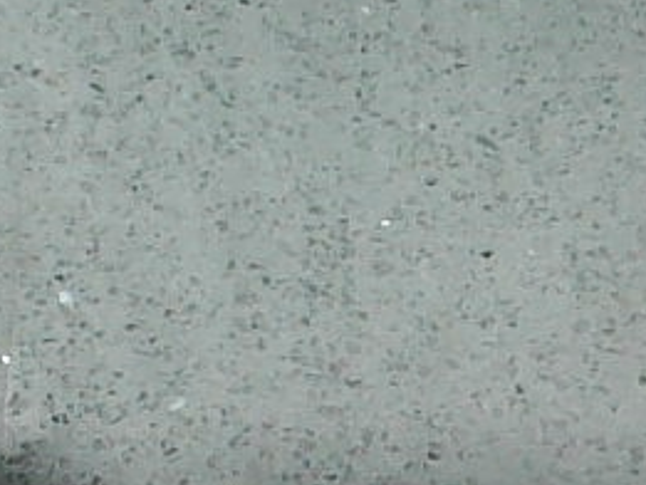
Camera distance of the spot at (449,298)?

About 0.308 metres.

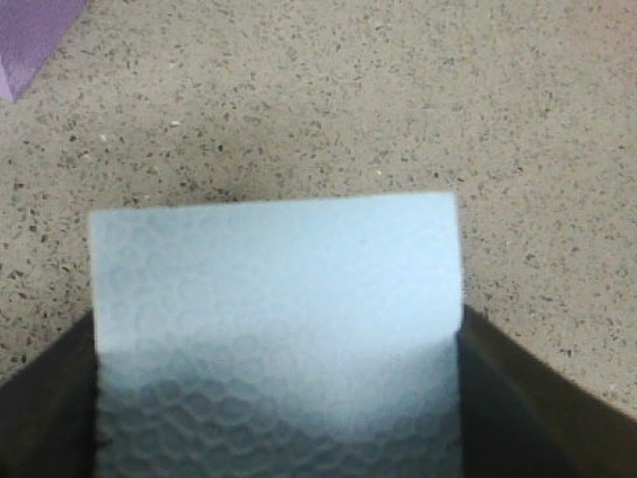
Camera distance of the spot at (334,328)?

About 0.102 metres.

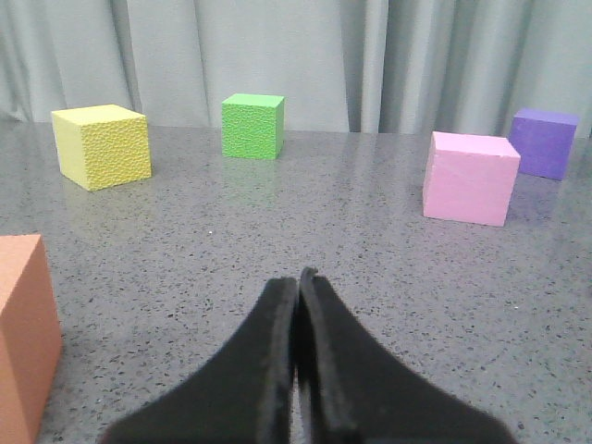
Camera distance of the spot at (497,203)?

About 0.362 metres.

